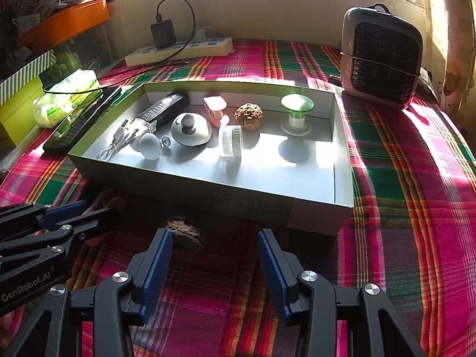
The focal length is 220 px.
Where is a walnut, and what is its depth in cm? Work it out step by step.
Pixel: (248, 115)
Endpoints: (240, 106), (259, 126)
Size in the image = √((259 - 240)² + (126 - 106)²) = 28 px
Real size ≈ 2.6 cm
Depth = focal length × real size / size in the image = 220 × 2.6 / 28 = 20.4 cm
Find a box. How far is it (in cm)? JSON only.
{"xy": [284, 181], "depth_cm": 17.2}
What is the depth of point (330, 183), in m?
0.164
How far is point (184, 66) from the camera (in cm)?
39.1
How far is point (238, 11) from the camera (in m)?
0.433
